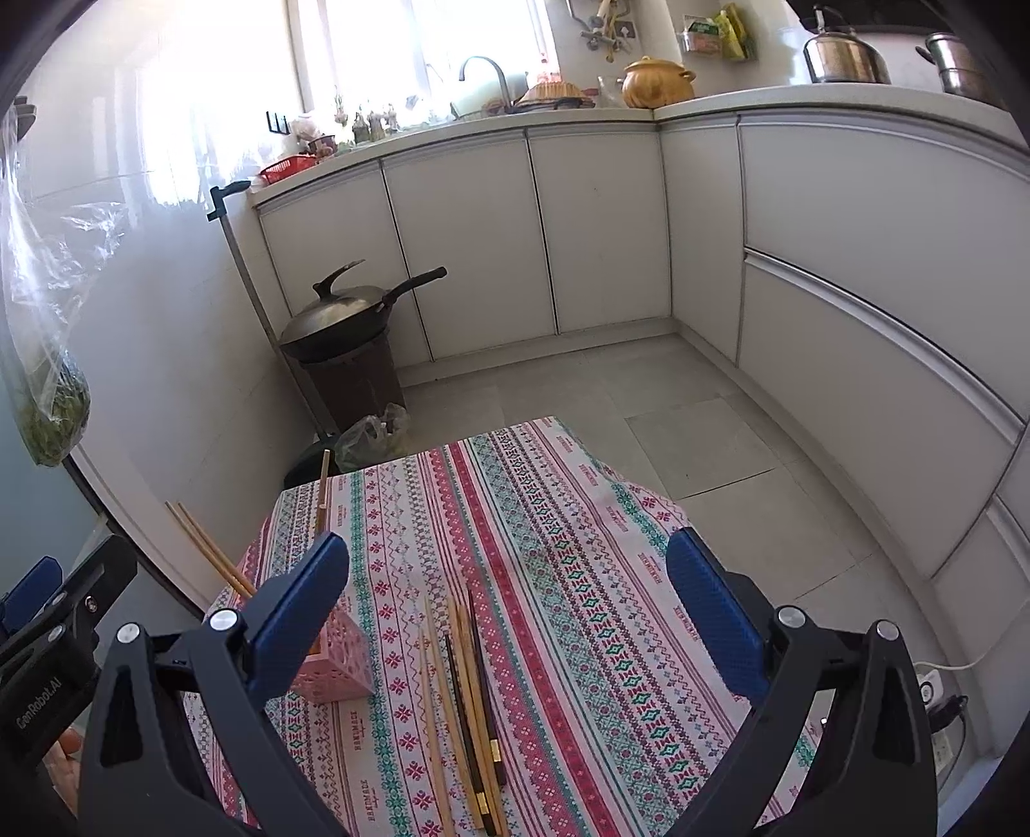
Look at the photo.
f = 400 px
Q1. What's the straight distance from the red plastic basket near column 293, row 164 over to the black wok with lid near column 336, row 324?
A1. Just about 64.2 centimeters.

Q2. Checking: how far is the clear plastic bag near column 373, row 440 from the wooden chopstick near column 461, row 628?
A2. Best guess: 56.1 centimeters.

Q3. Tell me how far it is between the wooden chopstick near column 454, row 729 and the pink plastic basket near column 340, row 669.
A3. 10.4 centimeters

